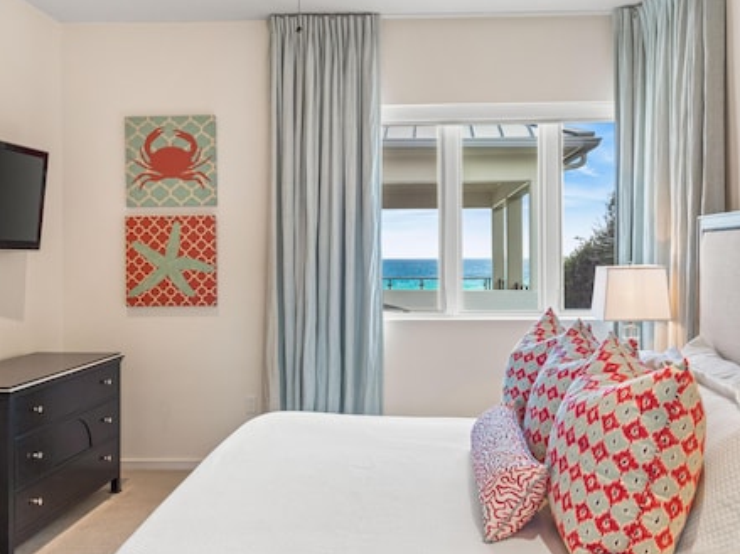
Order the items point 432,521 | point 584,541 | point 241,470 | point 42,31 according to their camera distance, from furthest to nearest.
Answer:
point 42,31, point 241,470, point 432,521, point 584,541

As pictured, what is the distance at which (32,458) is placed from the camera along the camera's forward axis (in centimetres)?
295

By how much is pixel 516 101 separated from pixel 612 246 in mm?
1093

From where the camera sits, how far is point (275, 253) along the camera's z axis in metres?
3.91

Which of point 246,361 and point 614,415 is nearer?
point 614,415

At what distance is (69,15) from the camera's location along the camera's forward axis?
3.99m

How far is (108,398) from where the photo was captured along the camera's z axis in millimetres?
3692

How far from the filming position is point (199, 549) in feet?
4.99

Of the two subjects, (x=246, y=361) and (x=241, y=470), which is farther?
(x=246, y=361)

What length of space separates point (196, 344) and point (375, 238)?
4.26ft

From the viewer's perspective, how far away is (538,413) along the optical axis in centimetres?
187

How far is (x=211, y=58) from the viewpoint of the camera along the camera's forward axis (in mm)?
4049

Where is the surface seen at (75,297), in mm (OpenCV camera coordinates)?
(-1836, 125, 4152)

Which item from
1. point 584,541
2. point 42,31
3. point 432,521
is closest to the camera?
point 584,541

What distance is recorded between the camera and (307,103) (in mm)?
3895

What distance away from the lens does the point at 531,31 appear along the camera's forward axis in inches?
152

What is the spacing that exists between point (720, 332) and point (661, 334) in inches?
33.7

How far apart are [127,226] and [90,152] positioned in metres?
0.53

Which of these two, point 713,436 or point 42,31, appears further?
point 42,31

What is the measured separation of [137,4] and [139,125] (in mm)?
702

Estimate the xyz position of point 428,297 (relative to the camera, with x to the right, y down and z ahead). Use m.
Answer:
(0.39, 0.13, 4.19)

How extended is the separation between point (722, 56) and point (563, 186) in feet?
4.62

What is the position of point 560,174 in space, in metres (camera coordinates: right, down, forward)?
(1.22, -0.66, 4.08)
